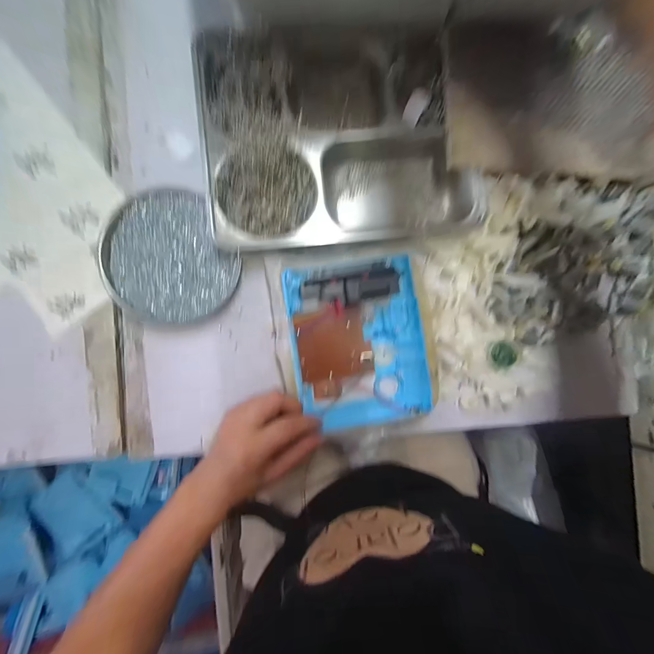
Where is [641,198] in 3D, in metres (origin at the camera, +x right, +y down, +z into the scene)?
(0.360, -0.147, 0.340)

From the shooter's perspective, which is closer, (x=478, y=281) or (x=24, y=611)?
(x=478, y=281)

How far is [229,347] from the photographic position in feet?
1.084

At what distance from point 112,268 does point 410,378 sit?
1.070 ft

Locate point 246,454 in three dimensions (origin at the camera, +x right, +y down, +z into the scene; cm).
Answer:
(-6.7, 10.6, 24.9)

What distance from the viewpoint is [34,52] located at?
305 mm

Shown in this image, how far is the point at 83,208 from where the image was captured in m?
0.310

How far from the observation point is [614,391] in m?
0.364

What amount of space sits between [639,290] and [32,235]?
67.6 cm

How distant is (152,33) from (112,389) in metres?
0.388

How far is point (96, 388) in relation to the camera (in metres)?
0.308

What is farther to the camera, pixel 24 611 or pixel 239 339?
pixel 24 611

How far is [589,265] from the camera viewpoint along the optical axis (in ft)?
1.162

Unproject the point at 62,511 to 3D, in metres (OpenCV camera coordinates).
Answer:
(-0.568, 0.396, 0.638)

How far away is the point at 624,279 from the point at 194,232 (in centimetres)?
49.8

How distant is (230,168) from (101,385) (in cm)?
25.8

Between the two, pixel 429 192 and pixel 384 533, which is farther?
pixel 429 192

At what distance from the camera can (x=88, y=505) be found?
2.091 feet

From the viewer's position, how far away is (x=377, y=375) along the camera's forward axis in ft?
1.036

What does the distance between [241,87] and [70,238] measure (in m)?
0.232

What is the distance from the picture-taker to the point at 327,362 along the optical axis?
11.84 inches

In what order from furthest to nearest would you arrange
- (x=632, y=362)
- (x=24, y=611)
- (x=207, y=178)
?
1. (x=24, y=611)
2. (x=632, y=362)
3. (x=207, y=178)

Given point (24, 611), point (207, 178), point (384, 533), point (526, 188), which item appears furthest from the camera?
point (24, 611)
